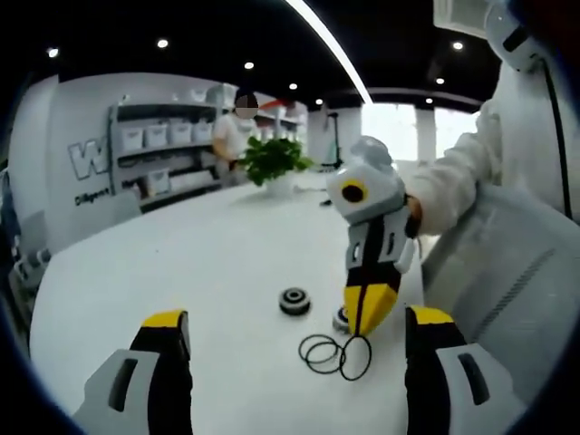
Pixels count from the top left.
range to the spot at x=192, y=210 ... 794 mm
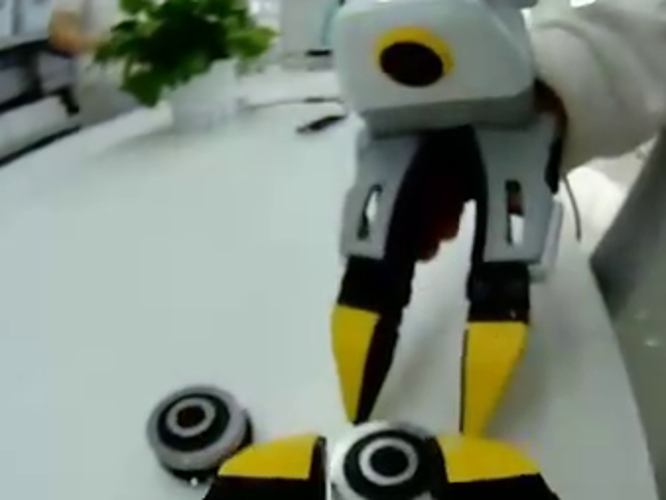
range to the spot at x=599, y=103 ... 186 mm
